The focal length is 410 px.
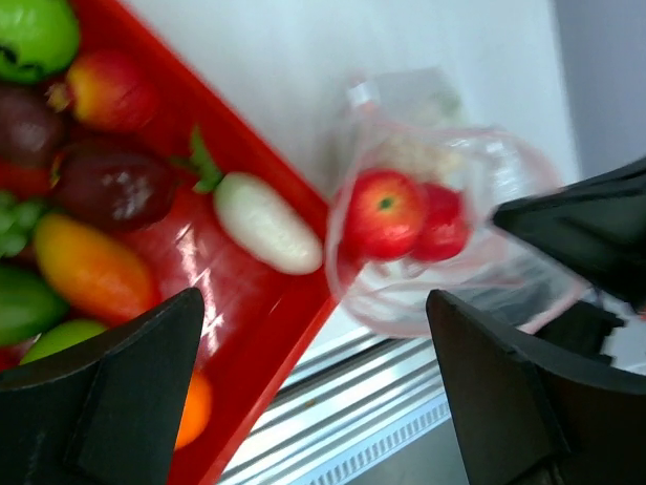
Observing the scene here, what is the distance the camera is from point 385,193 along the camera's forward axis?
1.025 feet

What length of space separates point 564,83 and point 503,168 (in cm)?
57.7

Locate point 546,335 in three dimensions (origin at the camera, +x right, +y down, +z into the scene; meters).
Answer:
(0.278, 0.115, 0.501)

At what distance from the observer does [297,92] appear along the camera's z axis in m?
0.444

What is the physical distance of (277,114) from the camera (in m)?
0.434

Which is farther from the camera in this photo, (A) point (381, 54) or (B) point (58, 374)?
(A) point (381, 54)

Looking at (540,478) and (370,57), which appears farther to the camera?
(370,57)

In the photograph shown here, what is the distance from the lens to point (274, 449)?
0.439 meters

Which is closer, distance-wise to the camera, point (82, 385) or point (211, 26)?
point (82, 385)

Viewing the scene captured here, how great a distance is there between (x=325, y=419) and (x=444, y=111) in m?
0.415

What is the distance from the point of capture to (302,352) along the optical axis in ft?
1.209

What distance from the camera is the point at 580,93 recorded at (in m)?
0.716

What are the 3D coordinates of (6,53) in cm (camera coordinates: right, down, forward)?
(-21.1, -12.6, 27.2)

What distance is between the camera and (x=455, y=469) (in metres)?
0.560

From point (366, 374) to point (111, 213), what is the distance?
335mm

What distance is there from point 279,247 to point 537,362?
31.2 centimetres

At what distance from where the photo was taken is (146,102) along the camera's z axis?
324 millimetres
